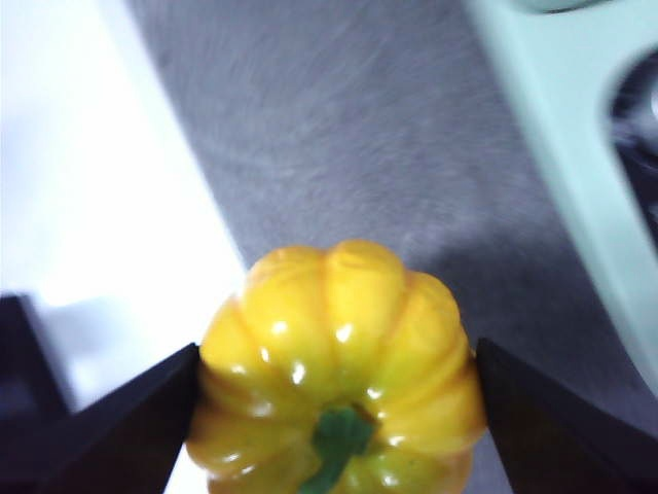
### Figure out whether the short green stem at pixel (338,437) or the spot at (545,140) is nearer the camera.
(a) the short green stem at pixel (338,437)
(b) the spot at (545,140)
(a) the short green stem at pixel (338,437)

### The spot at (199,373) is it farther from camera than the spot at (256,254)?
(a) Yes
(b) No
(b) No

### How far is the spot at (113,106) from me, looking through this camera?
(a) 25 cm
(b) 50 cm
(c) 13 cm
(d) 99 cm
(a) 25 cm

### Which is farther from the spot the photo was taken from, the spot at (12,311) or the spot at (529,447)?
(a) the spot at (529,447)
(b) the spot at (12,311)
(b) the spot at (12,311)

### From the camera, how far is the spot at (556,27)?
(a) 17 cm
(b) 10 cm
(a) 17 cm

